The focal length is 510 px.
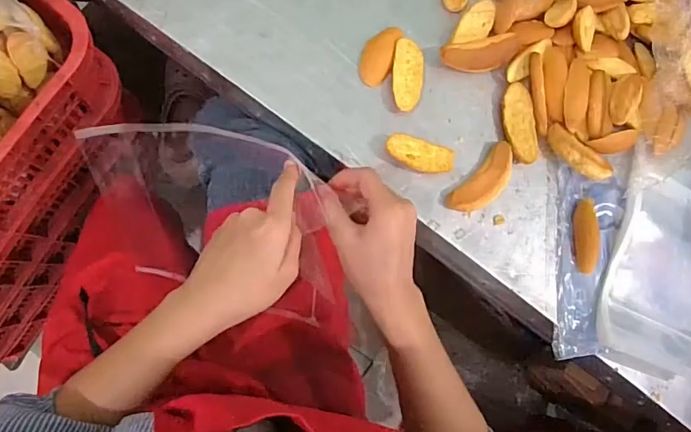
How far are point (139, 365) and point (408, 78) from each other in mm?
378

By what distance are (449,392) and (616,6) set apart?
51.4cm

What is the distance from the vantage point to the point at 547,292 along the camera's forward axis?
1.744 feet

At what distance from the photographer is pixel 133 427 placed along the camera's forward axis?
11.44 inches

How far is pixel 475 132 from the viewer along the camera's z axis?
0.539m

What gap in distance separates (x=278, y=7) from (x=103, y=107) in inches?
9.78

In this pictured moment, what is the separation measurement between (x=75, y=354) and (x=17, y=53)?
0.316 metres

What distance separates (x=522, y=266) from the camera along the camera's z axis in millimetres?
532

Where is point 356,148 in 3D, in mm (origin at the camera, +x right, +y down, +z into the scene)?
(11, -68, 511)

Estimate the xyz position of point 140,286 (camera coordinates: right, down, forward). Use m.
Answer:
(-0.221, 0.082, 0.527)

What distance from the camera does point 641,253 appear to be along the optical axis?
1.843ft

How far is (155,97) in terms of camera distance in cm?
92.5

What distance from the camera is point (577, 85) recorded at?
54.1 cm

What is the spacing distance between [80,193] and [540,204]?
628 millimetres

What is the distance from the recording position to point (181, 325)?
0.333m

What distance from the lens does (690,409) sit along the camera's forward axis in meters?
0.561

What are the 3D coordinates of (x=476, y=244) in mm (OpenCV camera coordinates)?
(137, 32, 527)
